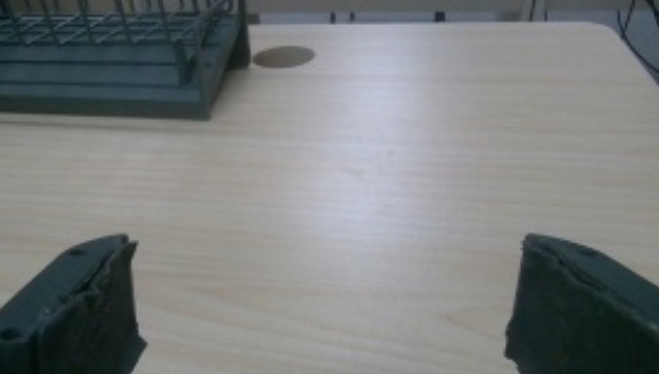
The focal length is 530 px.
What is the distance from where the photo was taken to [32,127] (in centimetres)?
33.9

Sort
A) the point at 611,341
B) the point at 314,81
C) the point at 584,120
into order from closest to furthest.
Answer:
the point at 611,341 < the point at 584,120 < the point at 314,81

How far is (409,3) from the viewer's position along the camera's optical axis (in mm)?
1572

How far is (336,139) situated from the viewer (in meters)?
0.315

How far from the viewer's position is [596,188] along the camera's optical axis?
0.271m

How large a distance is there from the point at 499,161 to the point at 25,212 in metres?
0.250

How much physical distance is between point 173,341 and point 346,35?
351 millimetres

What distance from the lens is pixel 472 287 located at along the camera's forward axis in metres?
0.212

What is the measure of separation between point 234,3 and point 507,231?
0.257 metres

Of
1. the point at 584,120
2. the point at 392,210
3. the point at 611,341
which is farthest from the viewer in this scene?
the point at 584,120

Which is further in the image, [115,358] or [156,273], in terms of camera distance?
[156,273]

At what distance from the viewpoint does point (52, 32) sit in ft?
1.161

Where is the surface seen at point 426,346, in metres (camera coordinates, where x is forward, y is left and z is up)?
(0.188, -0.034, -0.057)

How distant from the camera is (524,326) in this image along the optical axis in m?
0.094

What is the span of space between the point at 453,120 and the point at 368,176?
3.22 inches

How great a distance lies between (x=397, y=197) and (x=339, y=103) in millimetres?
114

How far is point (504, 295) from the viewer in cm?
20.9

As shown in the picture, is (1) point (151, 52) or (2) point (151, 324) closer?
(2) point (151, 324)

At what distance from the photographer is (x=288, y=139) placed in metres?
0.316

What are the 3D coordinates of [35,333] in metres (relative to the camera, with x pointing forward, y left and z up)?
(0.059, 0.036, -0.018)

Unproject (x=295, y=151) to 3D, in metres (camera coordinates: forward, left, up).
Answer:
(0.305, 0.020, 0.020)

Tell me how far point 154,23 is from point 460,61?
22.8 centimetres
